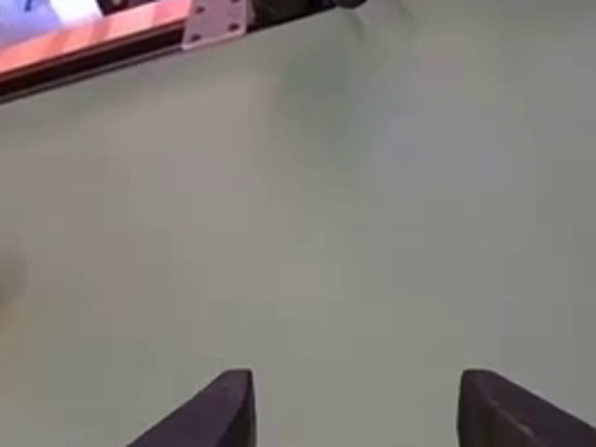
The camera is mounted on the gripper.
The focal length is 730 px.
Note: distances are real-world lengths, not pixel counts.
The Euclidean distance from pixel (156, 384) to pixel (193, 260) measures 8.1 cm.
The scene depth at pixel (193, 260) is 37.7 cm.
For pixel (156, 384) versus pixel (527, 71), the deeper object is pixel (527, 71).
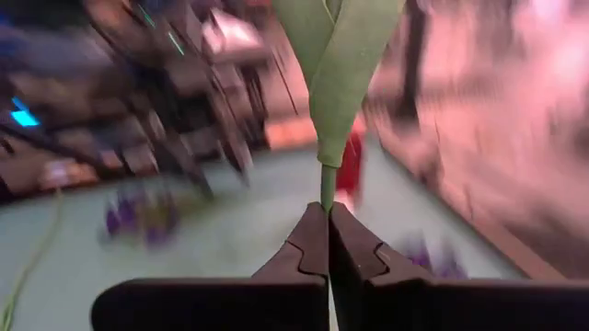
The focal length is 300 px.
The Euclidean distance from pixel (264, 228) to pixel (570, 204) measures 206.6 cm.
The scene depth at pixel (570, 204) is 173.1 cm.
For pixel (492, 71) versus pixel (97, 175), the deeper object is pixel (492, 71).
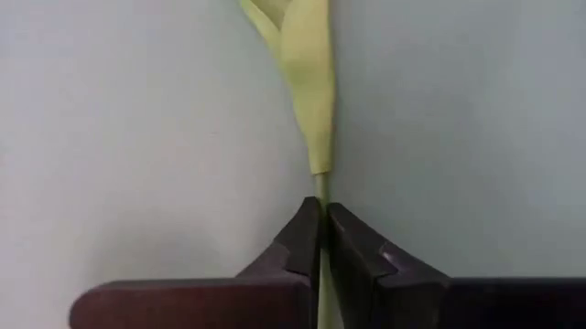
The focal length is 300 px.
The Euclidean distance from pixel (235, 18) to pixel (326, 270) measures 8.7 cm.
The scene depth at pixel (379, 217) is 9.2 cm.
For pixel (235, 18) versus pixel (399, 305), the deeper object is pixel (235, 18).
